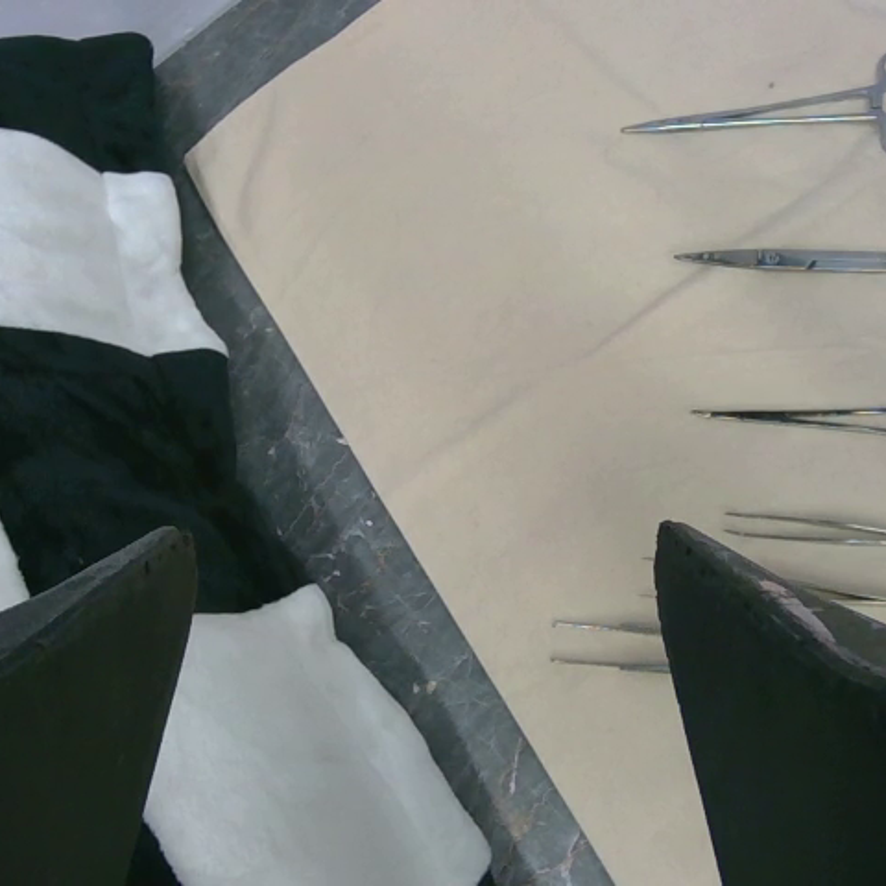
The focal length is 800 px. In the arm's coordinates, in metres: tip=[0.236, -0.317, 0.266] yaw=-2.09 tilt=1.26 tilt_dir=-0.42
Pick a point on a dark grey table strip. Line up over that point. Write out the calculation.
Dark grey table strip: pixel (307, 480)
Going straight down, the gripper lands at: (582, 664)
Gap right in the picture ≈ -0.146 m
Gap up in the picture ≈ 0.106 m
Picture right, in the arm's axes = (cos(yaw), sin(yaw)) = (cos(-2.09), sin(-2.09)) = (-0.496, -0.868)
Picture up, in the arm's axes = (-sin(yaw), cos(yaw)) = (0.868, -0.496)
Move = gap right · picture right + gap up · picture up = -0.146 · (-0.496, -0.868) + 0.106 · (0.868, -0.496) = (0.164, 0.074) m
Target = tip + move = (0.236, -0.317) + (0.164, 0.074) = (0.400, -0.243) m
Distance to move = √(0.164² + 0.074²) = 0.180 m
Lined up already (within 0.02 m)? 0.180 ≥ 0.02, so no
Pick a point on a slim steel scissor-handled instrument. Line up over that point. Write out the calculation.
Slim steel scissor-handled instrument: pixel (748, 115)
Going straight down, the gripper lands at: (582, 664)
Gap right in the picture ≈ 0.112 m
Gap up in the picture ≈ 0.282 m
Picture right, in the arm's axes = (cos(yaw), sin(yaw)) = (cos(-2.09), sin(-2.09)) = (-0.496, -0.868)
Picture up, in the arm's axes = (-sin(yaw), cos(yaw)) = (0.868, -0.496)
Move = gap right · picture right + gap up · picture up = 0.112 · (-0.496, -0.868) + 0.282 · (0.868, -0.496) = (0.189, -0.237) m
Target = tip + move = (0.236, -0.317) + (0.189, -0.237) = (0.425, -0.554) m
Distance to move = √(0.189² + (-0.237)²) = 0.303 m
Lined up already (within 0.02 m)? 0.303 ≥ 0.02, so no
